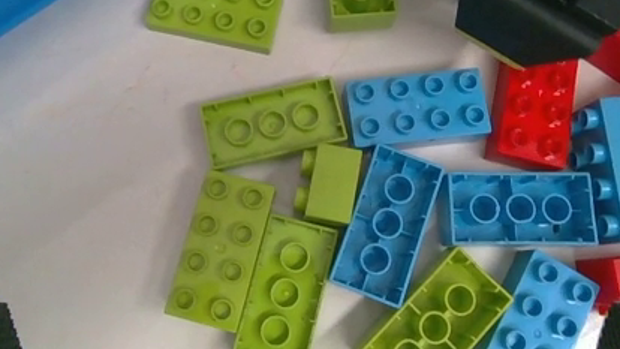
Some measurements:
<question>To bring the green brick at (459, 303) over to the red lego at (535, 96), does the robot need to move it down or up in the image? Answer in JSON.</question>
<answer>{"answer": "up"}</answer>
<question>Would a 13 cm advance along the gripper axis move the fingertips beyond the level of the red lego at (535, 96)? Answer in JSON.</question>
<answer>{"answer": false}</answer>
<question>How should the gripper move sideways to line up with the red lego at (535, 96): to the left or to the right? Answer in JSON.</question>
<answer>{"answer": "right"}</answer>
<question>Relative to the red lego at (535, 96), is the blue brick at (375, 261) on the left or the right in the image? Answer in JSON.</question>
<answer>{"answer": "left"}</answer>
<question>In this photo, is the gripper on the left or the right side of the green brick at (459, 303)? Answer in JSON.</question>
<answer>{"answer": "left"}</answer>
